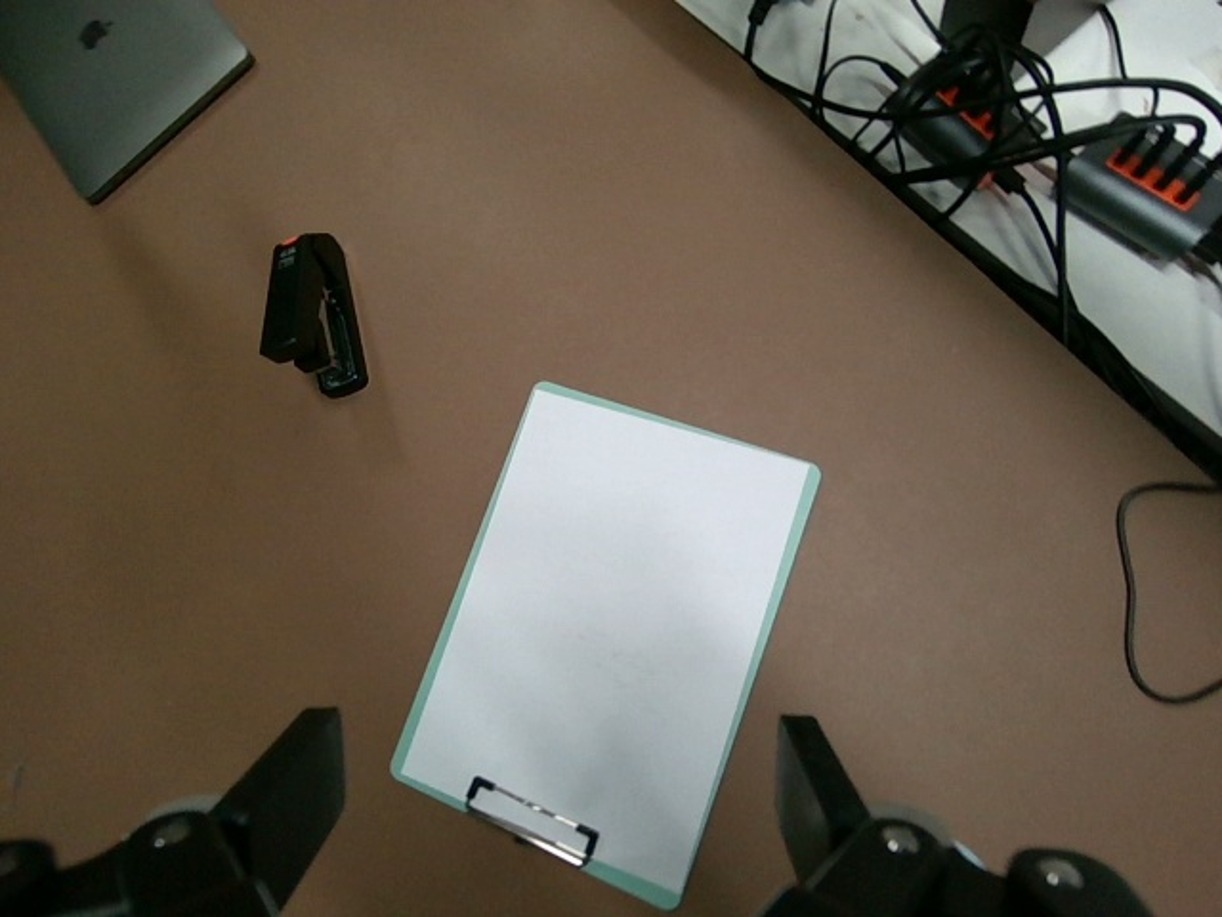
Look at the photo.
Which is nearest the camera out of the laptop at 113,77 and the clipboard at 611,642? clipboard
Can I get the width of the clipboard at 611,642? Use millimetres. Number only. 222
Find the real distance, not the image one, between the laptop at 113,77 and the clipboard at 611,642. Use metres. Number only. 0.73
